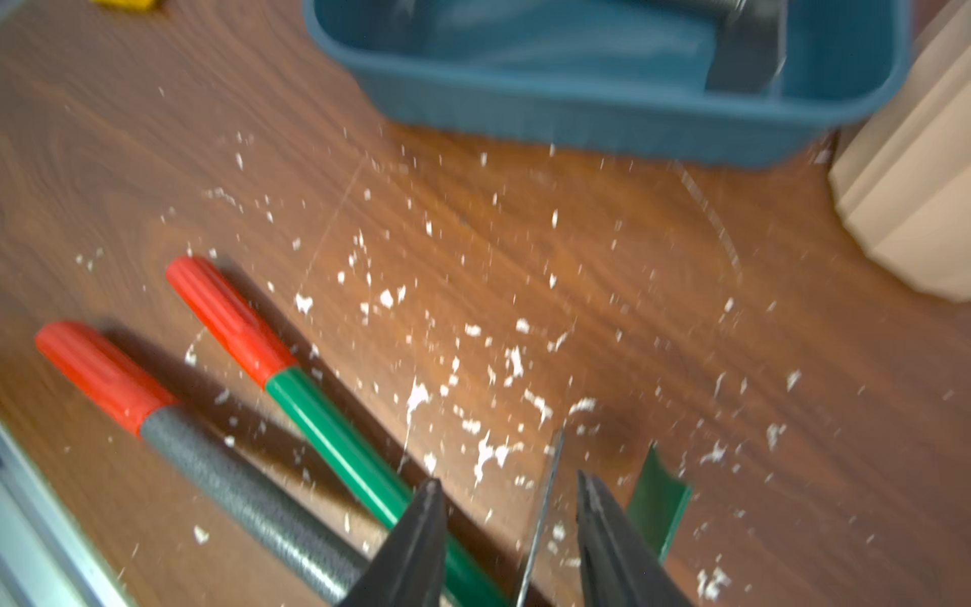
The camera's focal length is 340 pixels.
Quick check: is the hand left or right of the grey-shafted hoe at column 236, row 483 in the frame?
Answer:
Right.
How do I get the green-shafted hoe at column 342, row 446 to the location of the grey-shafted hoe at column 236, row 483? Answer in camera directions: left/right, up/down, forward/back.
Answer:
0.048 m to the left; 0.012 m down; 0.017 m back.
